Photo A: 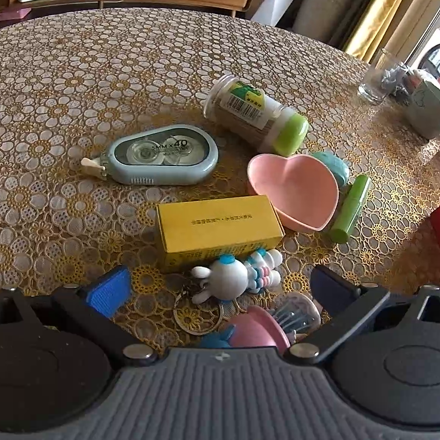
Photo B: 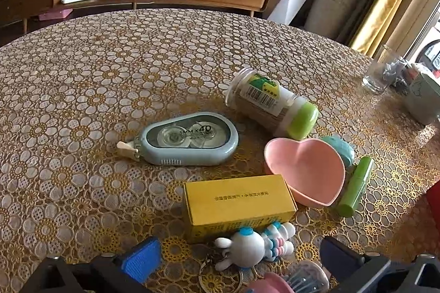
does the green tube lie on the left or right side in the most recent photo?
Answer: right
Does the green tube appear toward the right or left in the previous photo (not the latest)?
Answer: right
